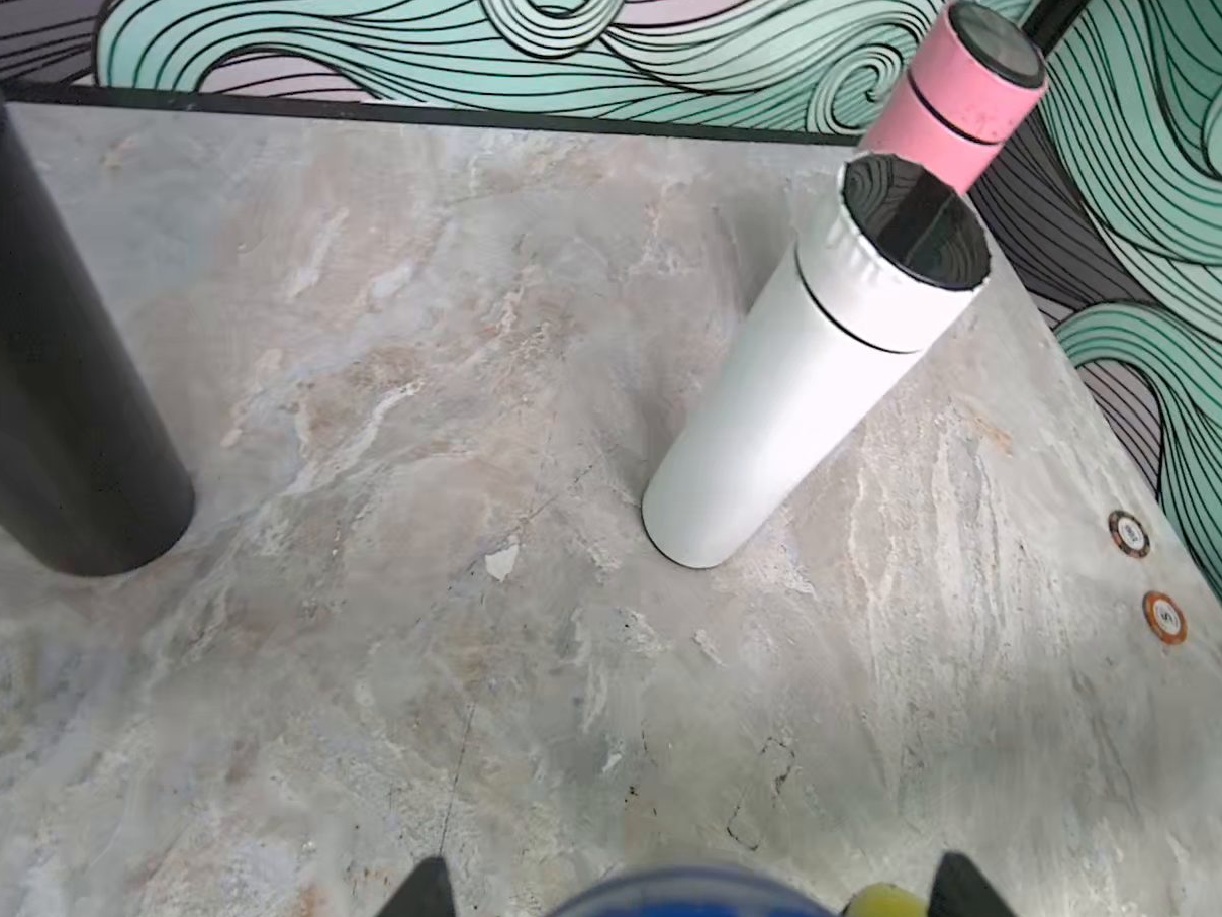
Fingers open to 9.4 centimeters. Is the white bottle narrow enough for them? (Y/N)
Y
For the white bottle at column 883, row 267 to reach the location of the black lid at column 911, row 212, what distances along the camera's left/right, up/down and forward/back are needed?
Right: 1.4 centimeters / up: 2.2 centimeters / forward: 1.5 centimeters
